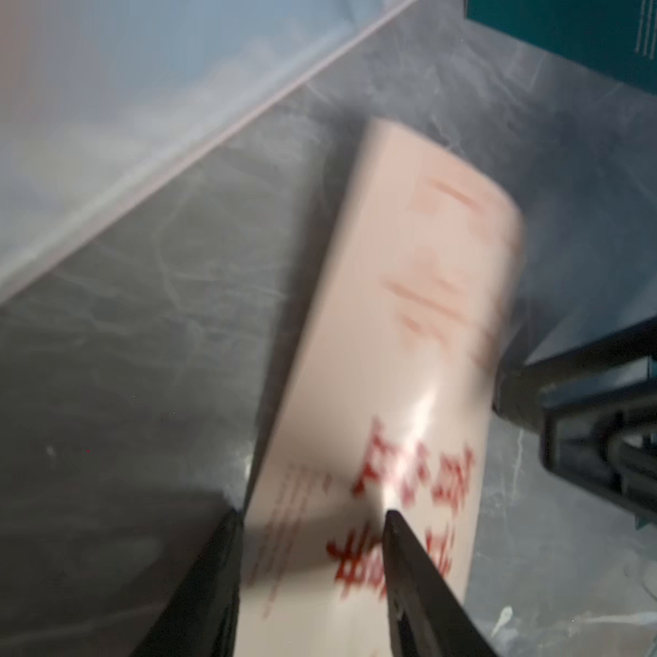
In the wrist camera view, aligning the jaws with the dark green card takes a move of 13 centimeters right and 12 centimeters up.
